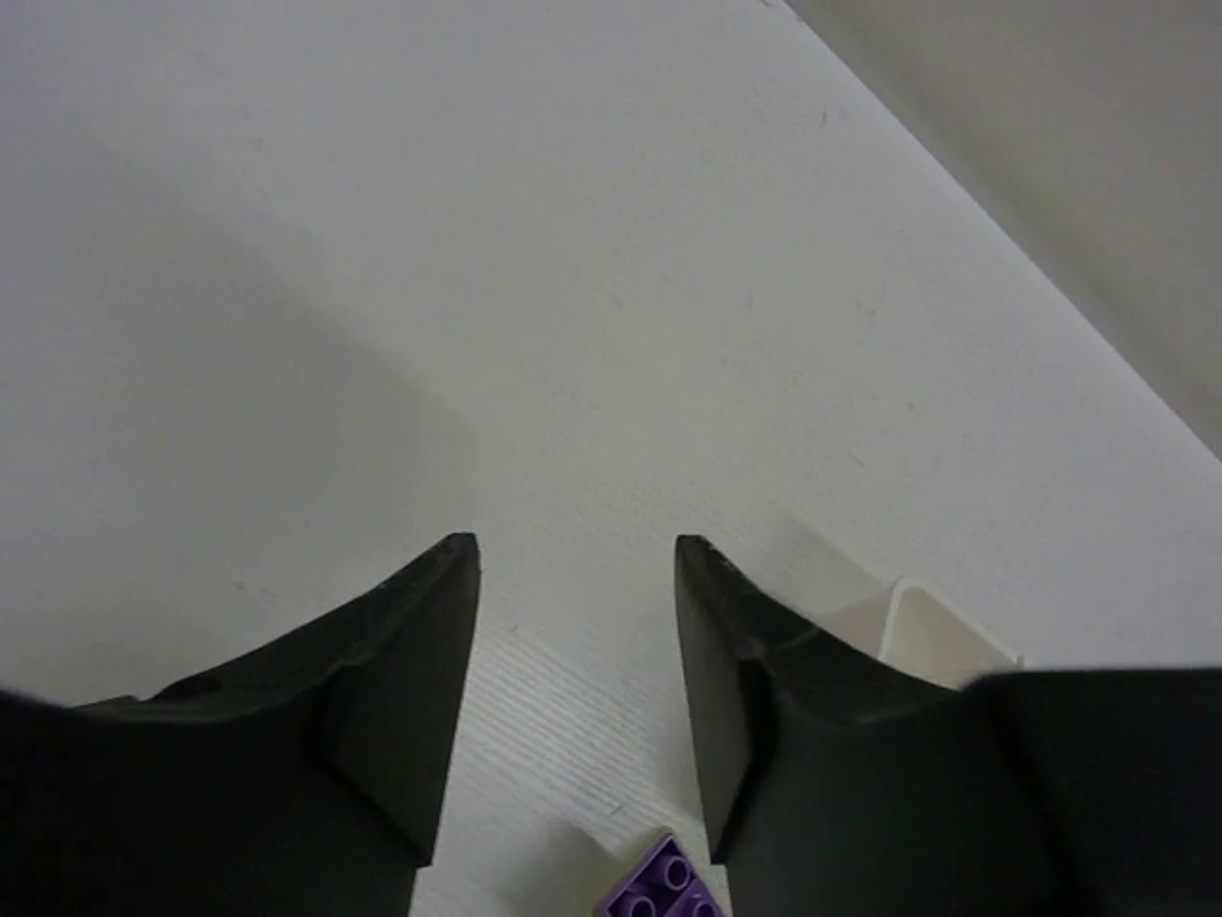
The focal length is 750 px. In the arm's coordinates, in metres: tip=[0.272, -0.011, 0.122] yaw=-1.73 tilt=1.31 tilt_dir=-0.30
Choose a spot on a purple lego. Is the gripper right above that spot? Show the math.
Purple lego: pixel (663, 887)
Going straight down, the gripper lands at: (422, 640)
Gap right in the picture ≈ 0.072 m
Gap up in the picture ≈ -0.074 m
Picture right, in the arm's axes = (cos(yaw), sin(yaw)) = (cos(-1.73), sin(-1.73)) = (-0.159, -0.987)
Picture up, in the arm's axes = (-sin(yaw), cos(yaw)) = (0.987, -0.159)
Move = gap right · picture right + gap up · picture up = 0.072 · (-0.159, -0.987) + (-0.074) · (0.987, -0.159) = (-0.084, -0.059) m
New position = tip + move = (0.272, -0.011) + (-0.084, -0.059) = (0.188, -0.070) m
Distance to move = √((-0.084)² + (-0.059)²) = 0.103 m
Lined up (within 0.02 m)? 0.103 ≥ 0.02, so no
